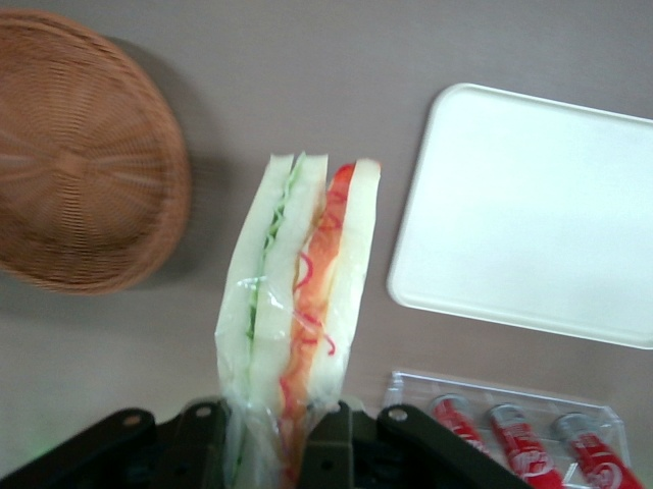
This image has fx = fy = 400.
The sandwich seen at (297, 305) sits 13.4 centimetres from the camera.
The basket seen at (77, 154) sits 44.7 centimetres from the camera.
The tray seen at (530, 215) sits 46.1 centimetres from the camera.
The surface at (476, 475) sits 8.7 centimetres from the camera.
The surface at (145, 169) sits 45.1 centimetres from the camera.
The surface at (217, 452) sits 9.9 centimetres from the camera.
